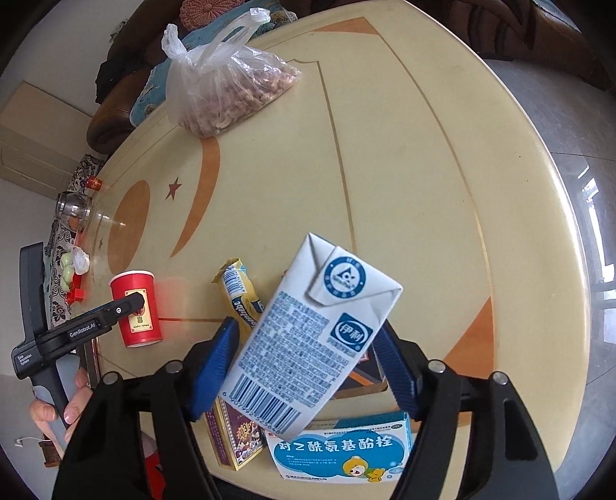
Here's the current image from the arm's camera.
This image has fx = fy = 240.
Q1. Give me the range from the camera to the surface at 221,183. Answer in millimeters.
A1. 257

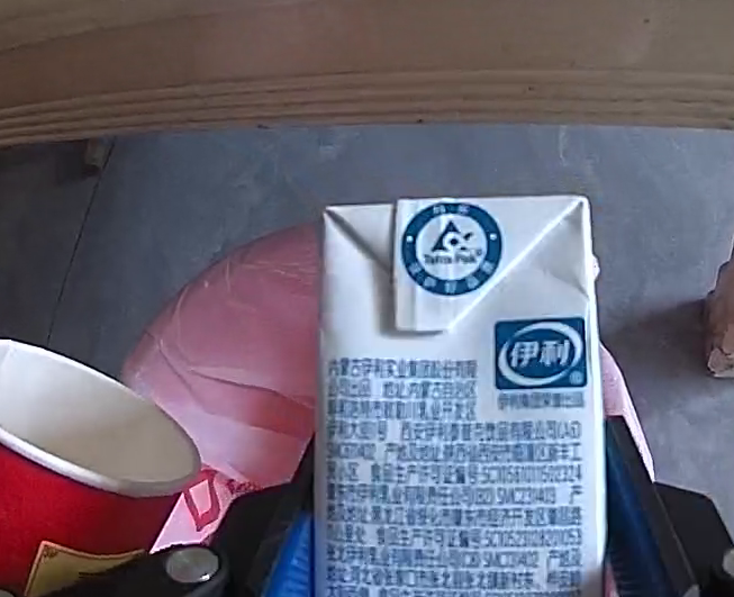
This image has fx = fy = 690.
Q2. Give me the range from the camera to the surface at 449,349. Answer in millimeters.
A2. 94

